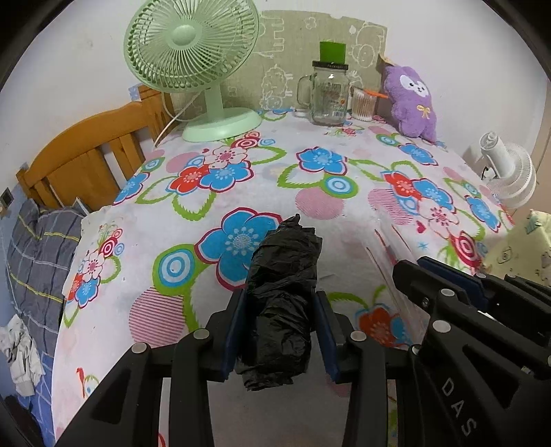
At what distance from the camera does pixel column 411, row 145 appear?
34.3 cm.
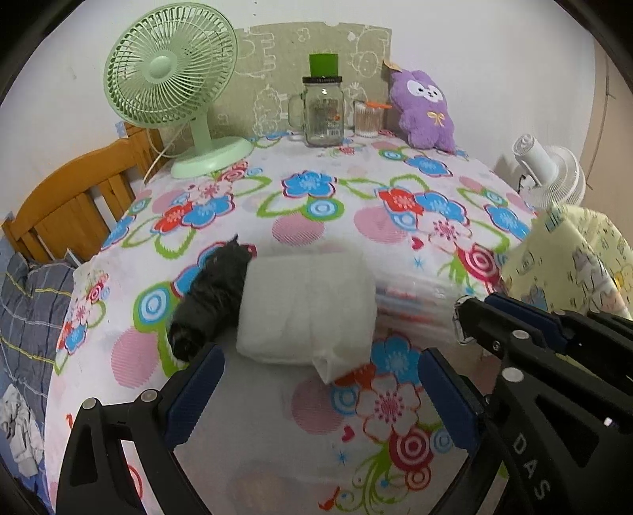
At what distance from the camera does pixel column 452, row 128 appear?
39.7 cm.
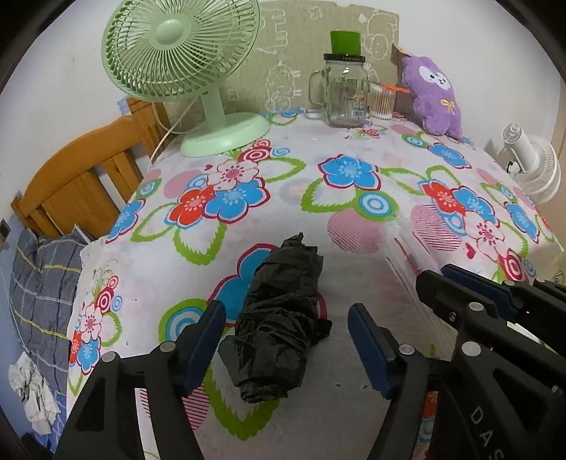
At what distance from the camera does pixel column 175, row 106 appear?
37.4 cm.
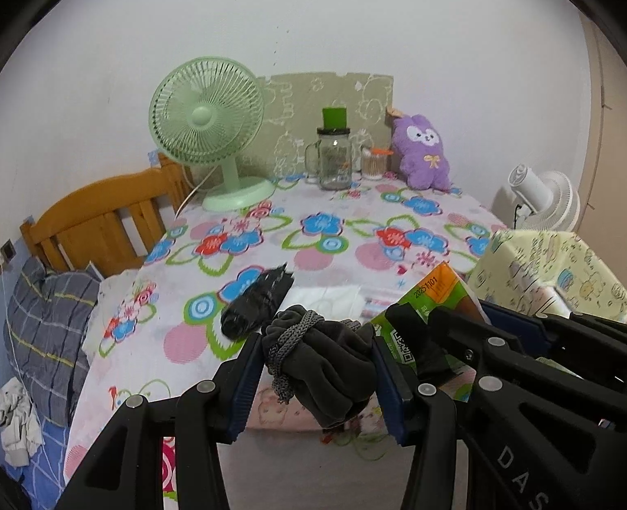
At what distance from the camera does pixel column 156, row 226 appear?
65.5 cm.
